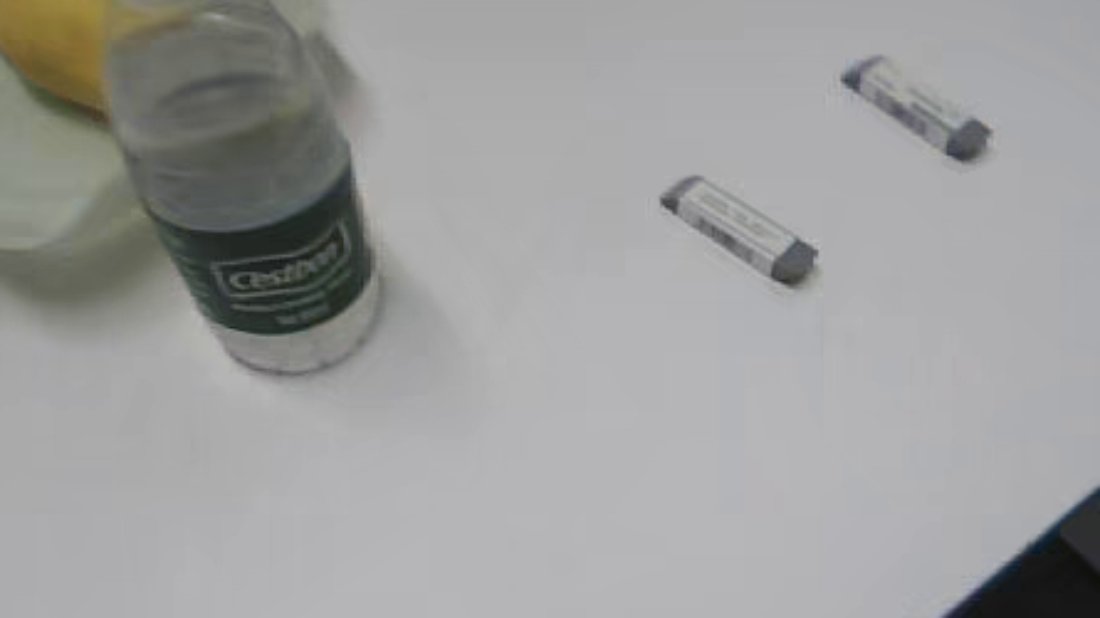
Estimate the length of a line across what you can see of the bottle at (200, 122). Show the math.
Actual size ~ 5.8 cm
Edges: (123, 152), (322, 77)
Size in pixels = sqrt((322 - 123)**2 + (152 - 77)**2) = 213 px
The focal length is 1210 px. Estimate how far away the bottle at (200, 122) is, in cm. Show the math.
Distance = focal length * actual size / size in pixels = 1210 * 5.8 / 213 = 32.9 cm
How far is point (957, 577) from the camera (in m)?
0.382
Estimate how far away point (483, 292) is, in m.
0.439
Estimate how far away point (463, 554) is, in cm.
38.6
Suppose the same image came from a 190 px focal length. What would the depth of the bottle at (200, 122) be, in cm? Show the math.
Distance = focal length * actual size / size in pixels = 190 * 5.8 / 213 = 5.2 cm
